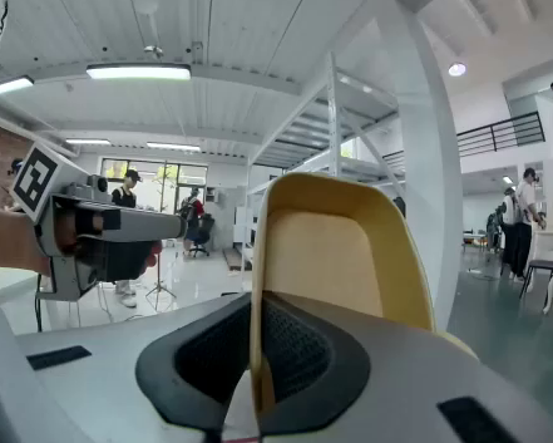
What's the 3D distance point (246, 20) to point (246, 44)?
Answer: Roughly 0.30 m in a straight line.
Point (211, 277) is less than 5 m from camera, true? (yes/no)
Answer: Yes.
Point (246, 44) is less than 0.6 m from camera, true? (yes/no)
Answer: No.
